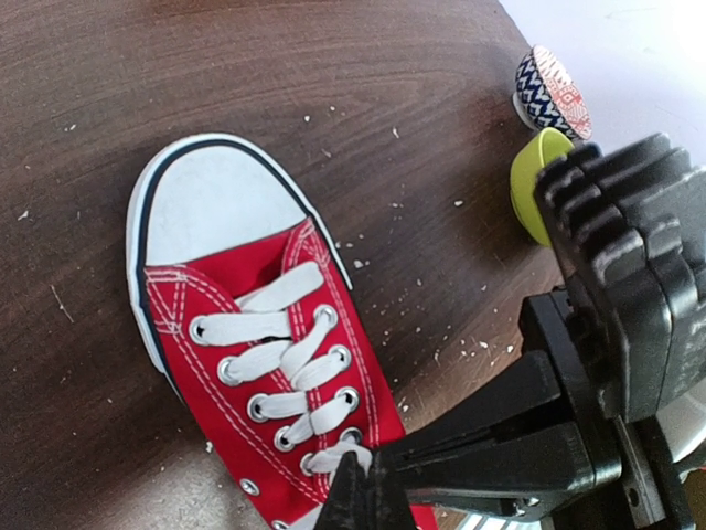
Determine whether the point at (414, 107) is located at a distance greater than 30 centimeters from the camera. no
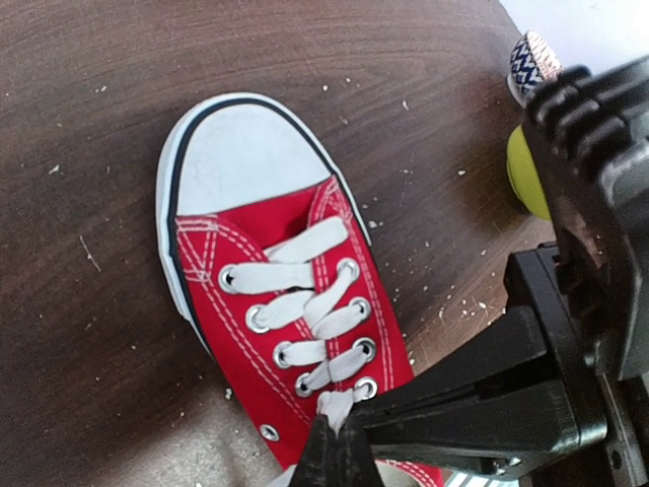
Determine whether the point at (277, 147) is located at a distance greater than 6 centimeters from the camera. yes
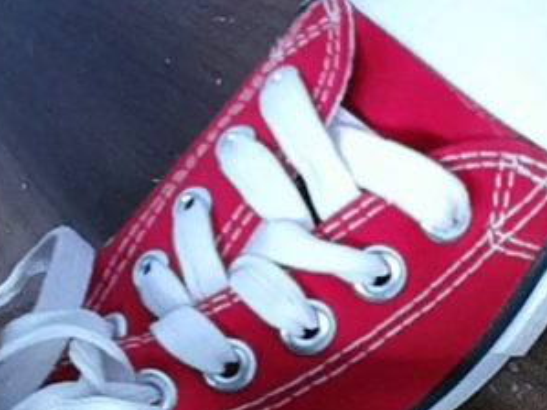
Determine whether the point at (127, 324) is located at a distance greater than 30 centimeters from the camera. no
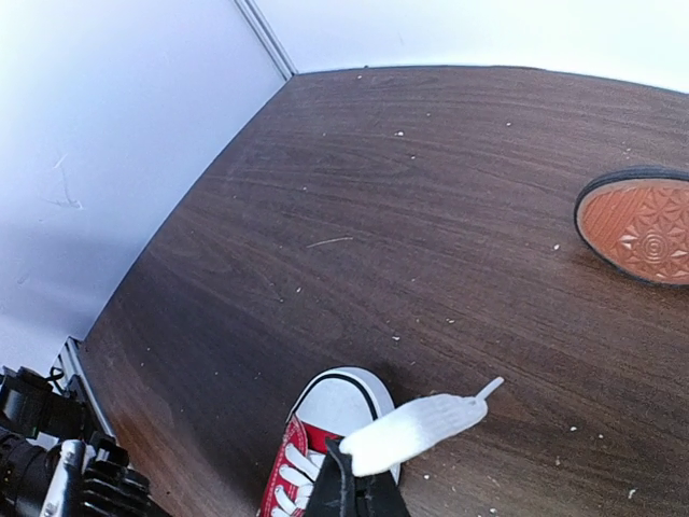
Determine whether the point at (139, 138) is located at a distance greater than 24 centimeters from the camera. yes
